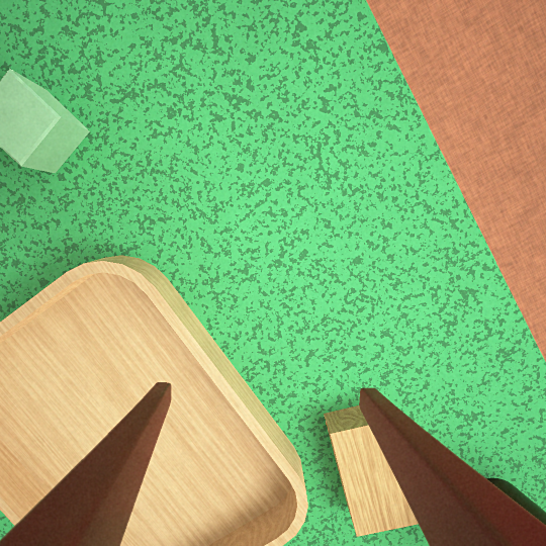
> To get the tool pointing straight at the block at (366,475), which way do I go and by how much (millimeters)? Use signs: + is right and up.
(78, -116)
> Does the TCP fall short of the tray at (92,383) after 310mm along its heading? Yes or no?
no
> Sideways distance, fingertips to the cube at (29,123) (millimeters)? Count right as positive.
-132
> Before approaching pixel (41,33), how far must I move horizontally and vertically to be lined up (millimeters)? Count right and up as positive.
(-141, 184)
